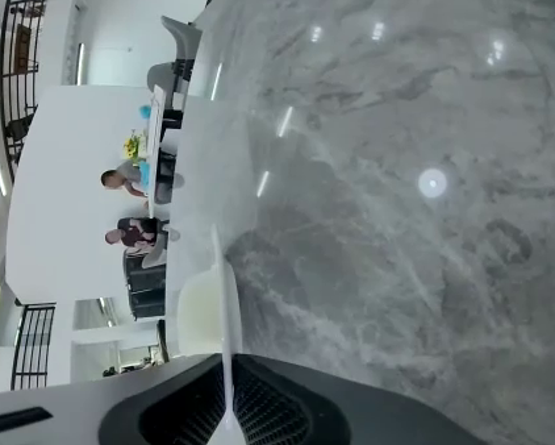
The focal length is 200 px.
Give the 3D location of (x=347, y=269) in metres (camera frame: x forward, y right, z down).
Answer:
(0.087, 0.032, 0.020)

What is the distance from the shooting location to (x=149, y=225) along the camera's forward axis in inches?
93.24

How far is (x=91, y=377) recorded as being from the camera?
218.2cm

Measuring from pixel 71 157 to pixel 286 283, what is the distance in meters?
3.221

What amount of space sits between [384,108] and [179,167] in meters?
0.377

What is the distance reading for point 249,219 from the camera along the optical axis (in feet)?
0.499

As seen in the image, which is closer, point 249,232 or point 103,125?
point 249,232

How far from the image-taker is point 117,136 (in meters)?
1.992

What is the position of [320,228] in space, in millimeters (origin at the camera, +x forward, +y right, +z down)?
(100, 21, 3)

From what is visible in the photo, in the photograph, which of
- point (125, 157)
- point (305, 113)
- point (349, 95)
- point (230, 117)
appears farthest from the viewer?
point (125, 157)

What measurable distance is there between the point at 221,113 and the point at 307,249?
0.574 ft

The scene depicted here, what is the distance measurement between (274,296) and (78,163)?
3205 millimetres

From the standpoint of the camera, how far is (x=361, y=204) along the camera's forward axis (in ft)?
0.276

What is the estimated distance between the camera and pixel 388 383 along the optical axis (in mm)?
63

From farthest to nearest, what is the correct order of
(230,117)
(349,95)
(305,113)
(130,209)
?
(130,209), (230,117), (305,113), (349,95)

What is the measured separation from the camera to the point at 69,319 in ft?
7.498

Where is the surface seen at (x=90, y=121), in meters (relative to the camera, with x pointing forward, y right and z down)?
(1.702, -2.191, -1.392)

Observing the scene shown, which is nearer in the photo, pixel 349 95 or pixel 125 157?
pixel 349 95

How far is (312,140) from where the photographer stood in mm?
105

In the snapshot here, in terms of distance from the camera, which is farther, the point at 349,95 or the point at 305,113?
the point at 305,113

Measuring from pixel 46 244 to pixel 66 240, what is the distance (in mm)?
397

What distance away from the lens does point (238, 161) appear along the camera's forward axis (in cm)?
16.8

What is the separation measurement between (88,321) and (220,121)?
562.5 cm
